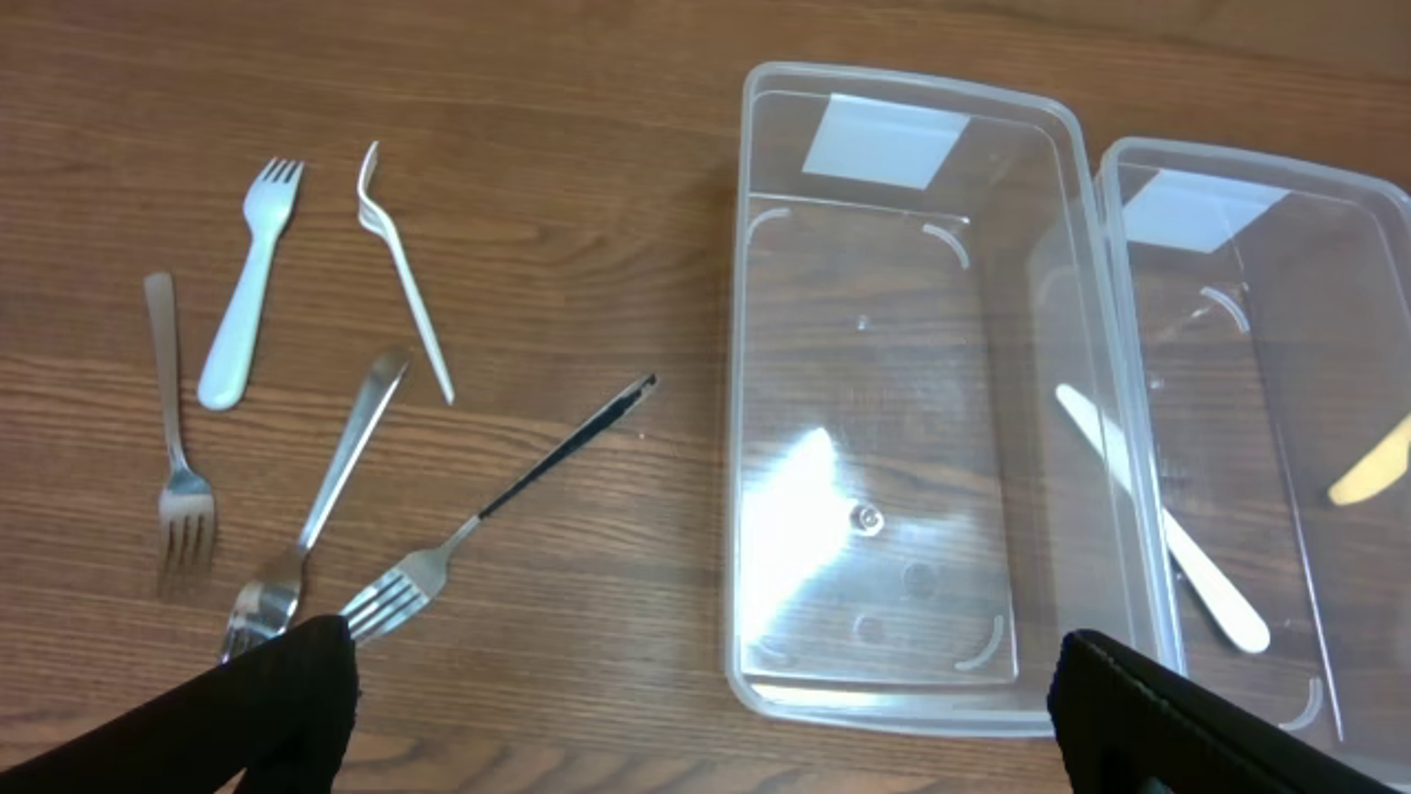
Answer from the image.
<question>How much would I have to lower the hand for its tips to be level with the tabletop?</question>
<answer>27.9 centimeters</answer>
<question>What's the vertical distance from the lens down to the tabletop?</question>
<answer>37.9 centimeters</answer>
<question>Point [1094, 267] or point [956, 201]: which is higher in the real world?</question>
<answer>point [1094, 267]</answer>
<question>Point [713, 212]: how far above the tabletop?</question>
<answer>0.0 centimeters</answer>
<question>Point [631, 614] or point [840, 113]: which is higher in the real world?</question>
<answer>point [840, 113]</answer>
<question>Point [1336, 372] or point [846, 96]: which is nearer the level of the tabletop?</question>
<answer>point [1336, 372]</answer>
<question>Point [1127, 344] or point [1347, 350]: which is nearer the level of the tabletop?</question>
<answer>point [1347, 350]</answer>
